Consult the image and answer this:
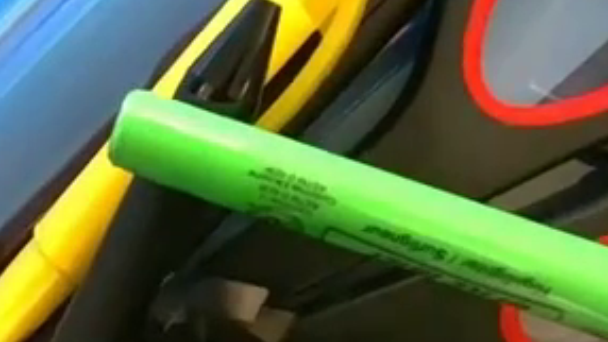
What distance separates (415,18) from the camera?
10.7 centimetres

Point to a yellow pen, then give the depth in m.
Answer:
(71, 236), 0.093 m

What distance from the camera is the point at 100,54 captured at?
112mm

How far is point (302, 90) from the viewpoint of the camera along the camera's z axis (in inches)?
3.81

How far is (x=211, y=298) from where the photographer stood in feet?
0.330

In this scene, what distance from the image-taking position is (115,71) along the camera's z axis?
0.369 feet

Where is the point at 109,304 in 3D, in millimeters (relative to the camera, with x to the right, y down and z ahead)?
(-26, 18, 89)

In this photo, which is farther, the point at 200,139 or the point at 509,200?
the point at 509,200

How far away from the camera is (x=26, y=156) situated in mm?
113

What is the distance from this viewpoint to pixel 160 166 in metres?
0.080

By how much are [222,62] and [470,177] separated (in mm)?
37

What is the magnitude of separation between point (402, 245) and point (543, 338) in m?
0.038

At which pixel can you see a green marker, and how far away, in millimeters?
(434,245), 83 millimeters

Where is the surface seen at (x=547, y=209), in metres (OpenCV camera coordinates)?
(0.032, 0.006, 0.104)

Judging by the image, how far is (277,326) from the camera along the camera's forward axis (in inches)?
4.00

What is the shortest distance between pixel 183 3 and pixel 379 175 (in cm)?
4.8

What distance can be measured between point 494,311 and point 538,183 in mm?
19

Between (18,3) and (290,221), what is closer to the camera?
(290,221)
